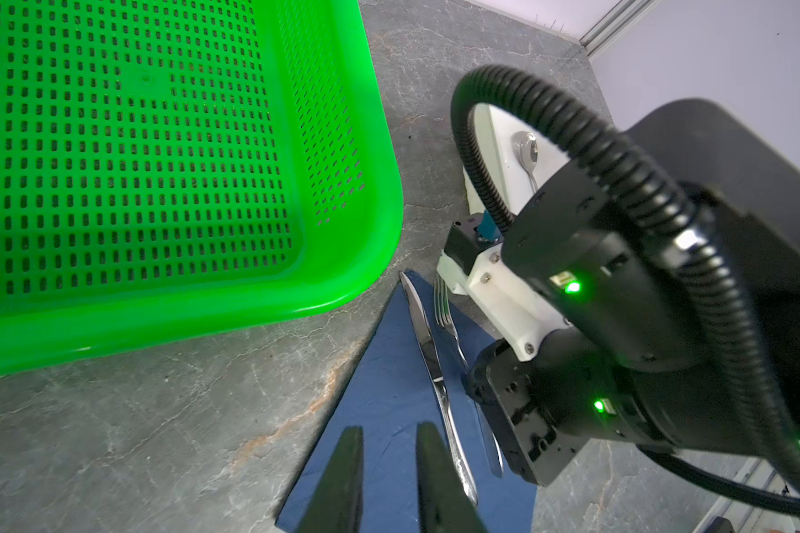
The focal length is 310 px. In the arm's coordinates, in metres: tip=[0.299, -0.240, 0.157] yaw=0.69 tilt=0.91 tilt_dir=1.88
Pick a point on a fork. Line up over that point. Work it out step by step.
Fork: pixel (444, 317)
Going straight down, the gripper lands at: (381, 446)
Offset right in the picture ~ 0.131 m
Offset up in the picture ~ 0.074 m
Picture right, in the arm's axes = (cos(yaw), sin(yaw)) = (cos(0.69), sin(0.69)) = (0.771, 0.637)
Picture up, in the arm's axes = (-sin(yaw), cos(yaw)) = (-0.637, 0.771)
Move = offset right * picture right + offset up * picture up = 0.131 * (0.771, 0.637) + 0.074 * (-0.637, 0.771) = (0.054, 0.141) m
Goal = tip + move = (0.299, -0.240) + (0.054, 0.141) = (0.353, -0.099) m
Distance to move = sqrt(0.054**2 + 0.141**2) = 0.151 m
Already lined up (within 0.02 m)? 0.151 >= 0.02, so no
